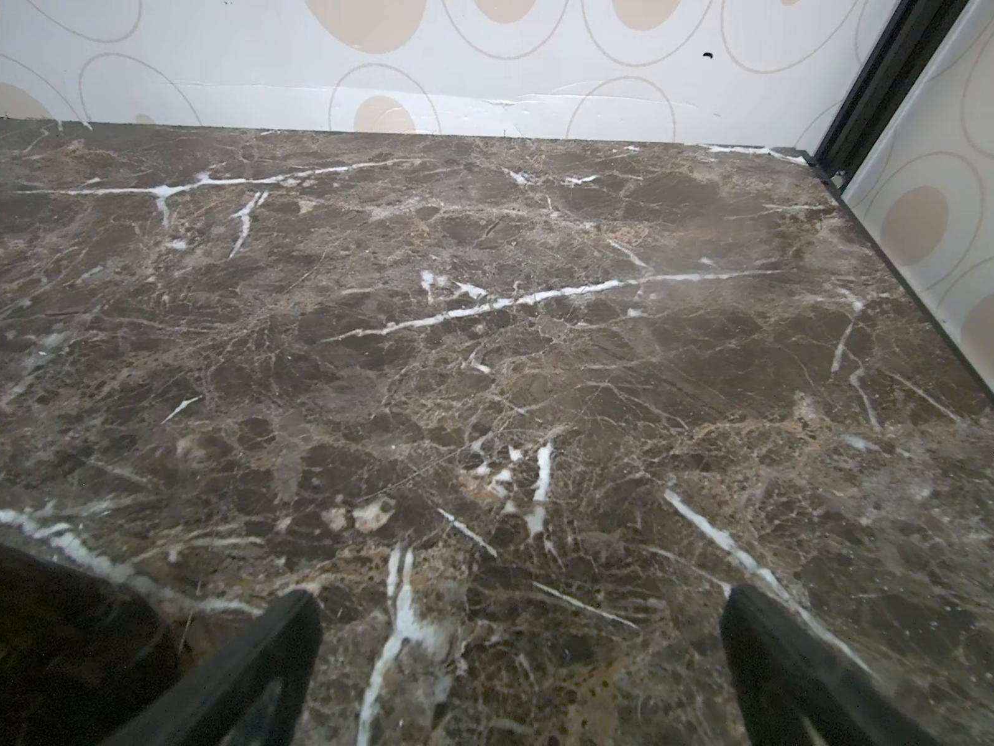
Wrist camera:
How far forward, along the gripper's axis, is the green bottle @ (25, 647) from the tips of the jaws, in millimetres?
Roughly 23 millimetres ahead of the tips.
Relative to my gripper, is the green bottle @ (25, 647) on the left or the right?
Should be left.
